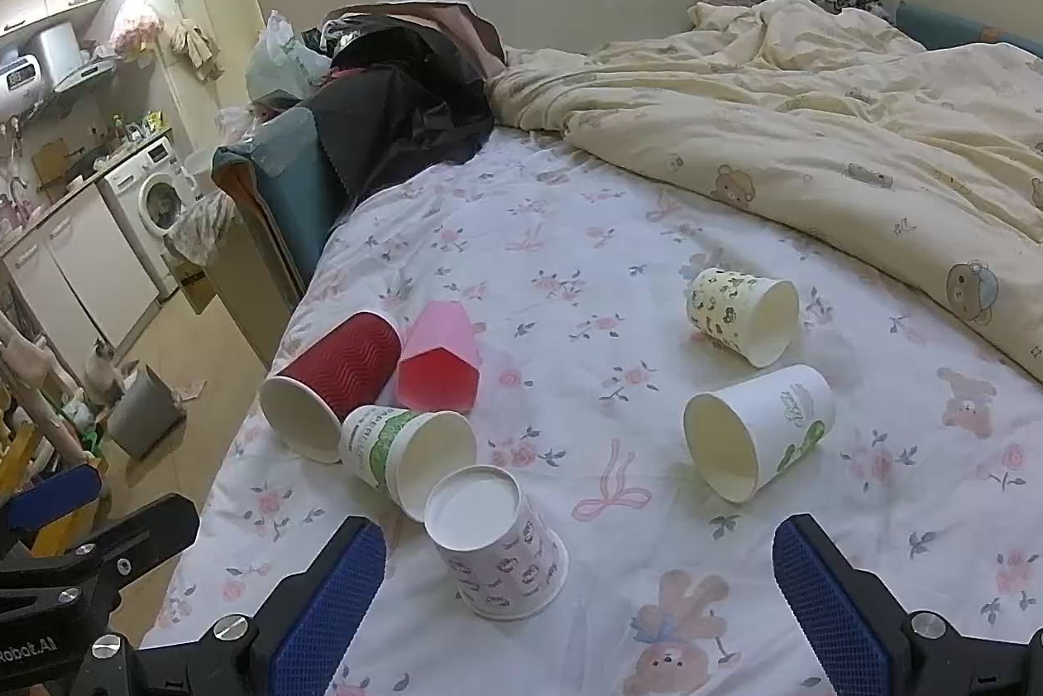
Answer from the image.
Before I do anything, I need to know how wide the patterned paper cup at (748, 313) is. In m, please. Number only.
0.058
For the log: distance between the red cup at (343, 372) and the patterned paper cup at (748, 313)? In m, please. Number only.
0.304
